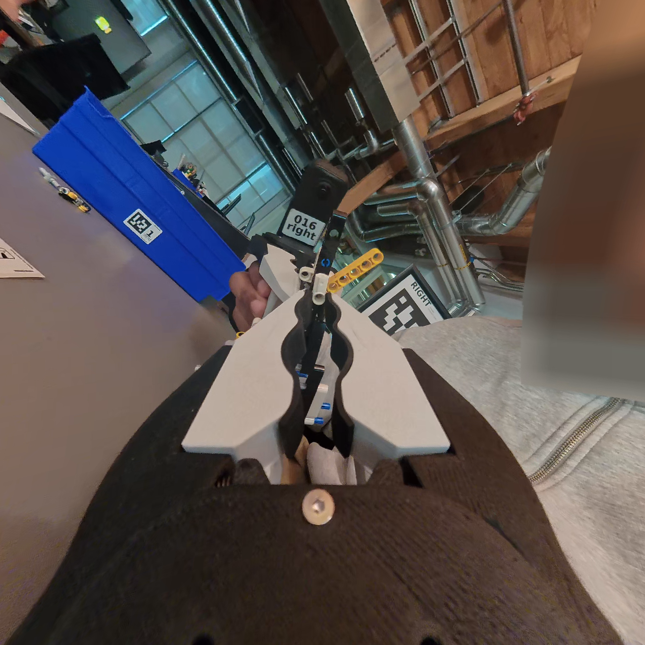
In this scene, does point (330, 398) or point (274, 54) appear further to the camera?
point (274, 54)

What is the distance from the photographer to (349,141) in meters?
3.810

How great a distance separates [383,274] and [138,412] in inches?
173.42

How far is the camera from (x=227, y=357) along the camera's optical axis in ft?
0.297

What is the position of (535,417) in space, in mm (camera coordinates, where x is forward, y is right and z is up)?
(259, 204, -91)

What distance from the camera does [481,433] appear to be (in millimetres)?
68

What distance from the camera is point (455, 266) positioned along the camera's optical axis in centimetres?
293.8

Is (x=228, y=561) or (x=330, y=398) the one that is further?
(x=330, y=398)

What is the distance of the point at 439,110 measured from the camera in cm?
293.4

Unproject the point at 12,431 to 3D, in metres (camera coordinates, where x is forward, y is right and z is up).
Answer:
(0.104, -0.119, -0.042)

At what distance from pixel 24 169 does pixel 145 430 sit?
0.388m

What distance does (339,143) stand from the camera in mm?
4079

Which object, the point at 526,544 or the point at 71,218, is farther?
the point at 71,218

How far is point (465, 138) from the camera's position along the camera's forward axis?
2.894 m

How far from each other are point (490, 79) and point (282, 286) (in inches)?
134.73

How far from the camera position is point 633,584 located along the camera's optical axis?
162 mm

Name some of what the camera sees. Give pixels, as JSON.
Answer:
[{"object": "yellow beam", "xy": [356, 270]}]

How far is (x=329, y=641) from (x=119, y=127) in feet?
1.621
